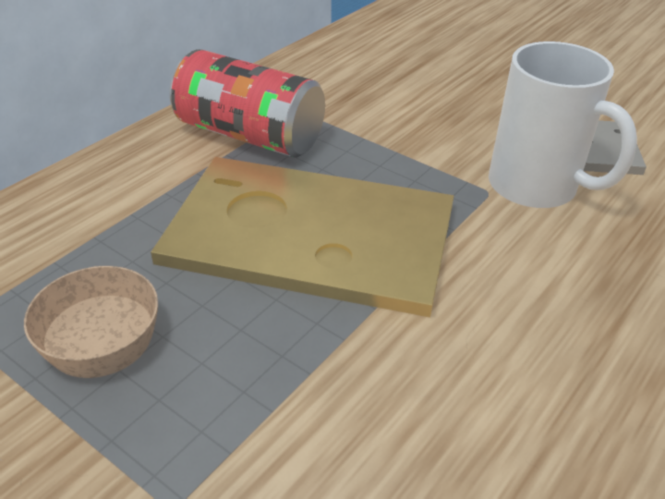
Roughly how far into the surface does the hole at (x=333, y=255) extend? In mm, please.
4 millimetres
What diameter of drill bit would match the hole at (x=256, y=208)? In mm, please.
45 millimetres
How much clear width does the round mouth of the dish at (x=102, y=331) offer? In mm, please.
77 millimetres
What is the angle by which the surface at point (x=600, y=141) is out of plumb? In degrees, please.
90°
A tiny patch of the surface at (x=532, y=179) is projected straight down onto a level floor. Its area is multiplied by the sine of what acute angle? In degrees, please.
0°
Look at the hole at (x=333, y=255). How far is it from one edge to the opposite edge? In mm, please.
26 millimetres
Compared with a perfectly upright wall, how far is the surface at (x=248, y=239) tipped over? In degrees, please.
90°
